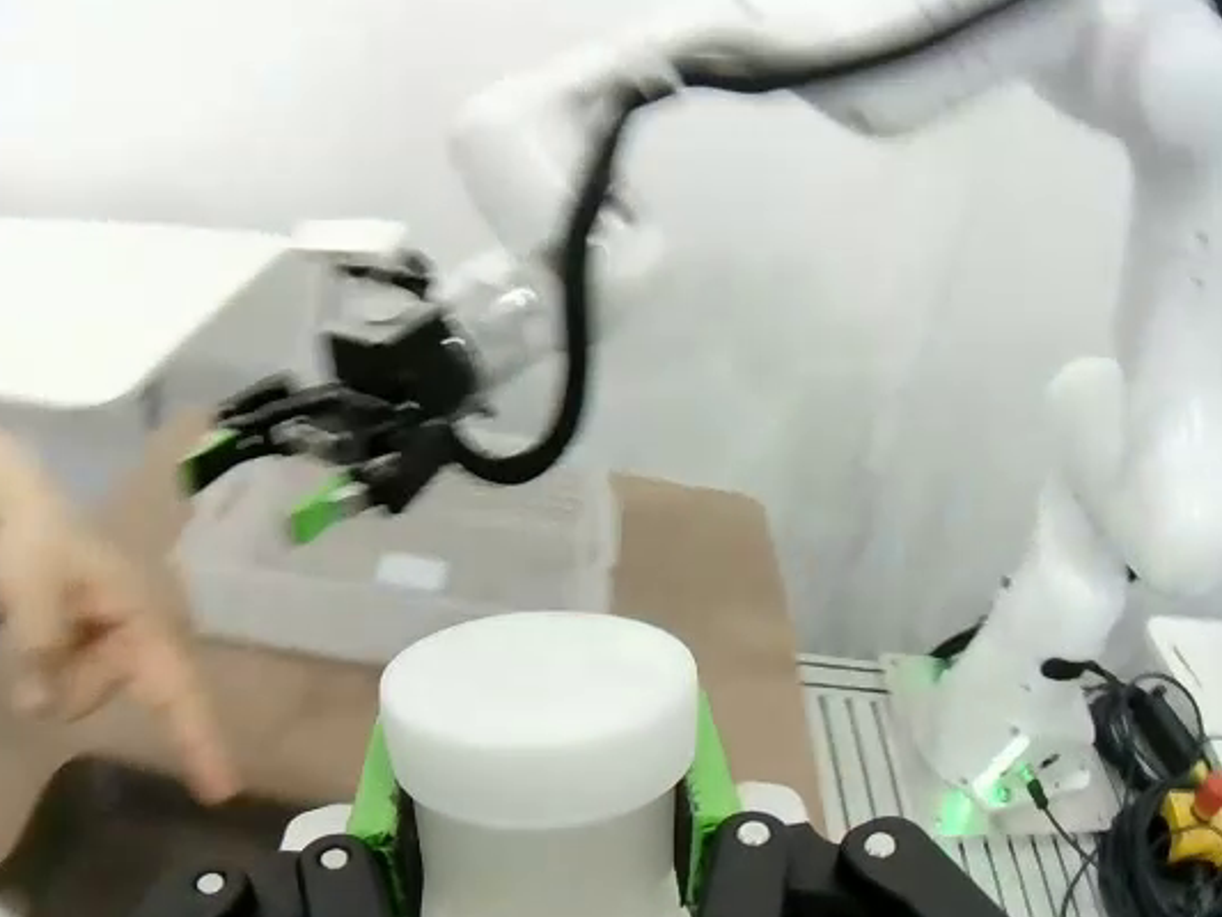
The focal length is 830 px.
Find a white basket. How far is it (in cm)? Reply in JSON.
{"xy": [478, 549], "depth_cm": 67.8}
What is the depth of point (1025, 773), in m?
0.697
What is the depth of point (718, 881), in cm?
9.0
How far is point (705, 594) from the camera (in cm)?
67.4
